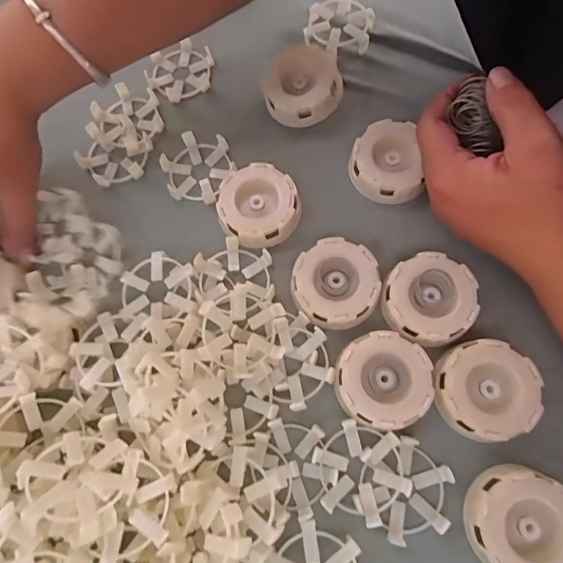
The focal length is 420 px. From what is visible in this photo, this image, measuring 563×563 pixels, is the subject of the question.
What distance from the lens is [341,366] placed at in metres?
0.277

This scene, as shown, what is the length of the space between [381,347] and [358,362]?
0.018 metres

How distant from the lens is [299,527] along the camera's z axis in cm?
25.8

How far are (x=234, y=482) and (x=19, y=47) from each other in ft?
0.977

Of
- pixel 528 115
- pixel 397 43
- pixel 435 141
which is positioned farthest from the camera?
pixel 397 43

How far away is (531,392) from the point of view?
262mm

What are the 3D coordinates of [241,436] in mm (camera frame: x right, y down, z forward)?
(-27, 102, 279)

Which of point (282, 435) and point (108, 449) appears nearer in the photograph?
point (108, 449)

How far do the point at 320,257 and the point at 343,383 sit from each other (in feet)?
0.289

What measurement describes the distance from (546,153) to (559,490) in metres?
0.189

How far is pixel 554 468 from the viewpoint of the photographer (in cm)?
26.5

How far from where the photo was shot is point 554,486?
0.799 feet

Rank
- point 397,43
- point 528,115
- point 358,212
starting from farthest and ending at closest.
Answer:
point 397,43, point 358,212, point 528,115

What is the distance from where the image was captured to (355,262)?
29.7 centimetres

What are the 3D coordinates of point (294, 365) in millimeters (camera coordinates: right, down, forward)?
(9, 59, 299)

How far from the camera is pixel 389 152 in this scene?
0.326 m

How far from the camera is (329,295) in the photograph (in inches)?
11.66

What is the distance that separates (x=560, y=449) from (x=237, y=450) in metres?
0.204

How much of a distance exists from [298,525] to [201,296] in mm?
161

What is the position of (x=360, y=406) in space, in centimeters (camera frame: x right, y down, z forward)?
(5.0, 7.9, 26.9)

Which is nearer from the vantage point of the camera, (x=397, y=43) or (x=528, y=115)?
(x=528, y=115)

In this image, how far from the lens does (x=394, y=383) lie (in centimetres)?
27.7
